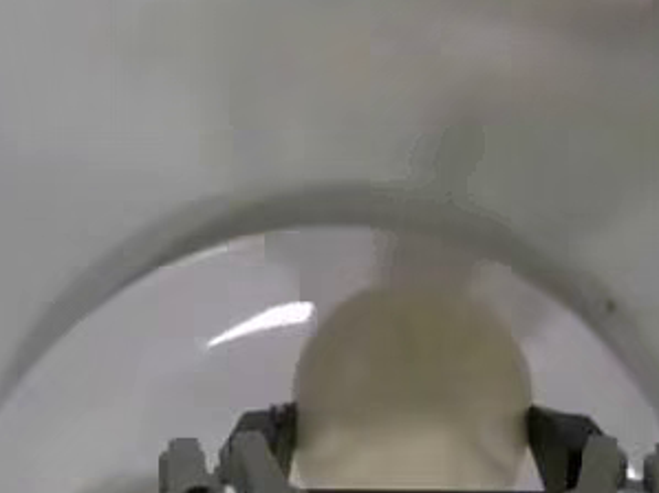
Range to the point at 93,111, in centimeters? approx. 33.2 centimeters
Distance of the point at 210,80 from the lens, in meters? approx. 0.334 meters
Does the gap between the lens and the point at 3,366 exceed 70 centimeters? no
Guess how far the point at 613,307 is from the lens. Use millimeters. approx. 330 millimeters
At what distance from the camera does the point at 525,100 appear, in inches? approx. 13.3 inches
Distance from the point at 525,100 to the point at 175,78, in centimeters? approx. 16.3 centimeters
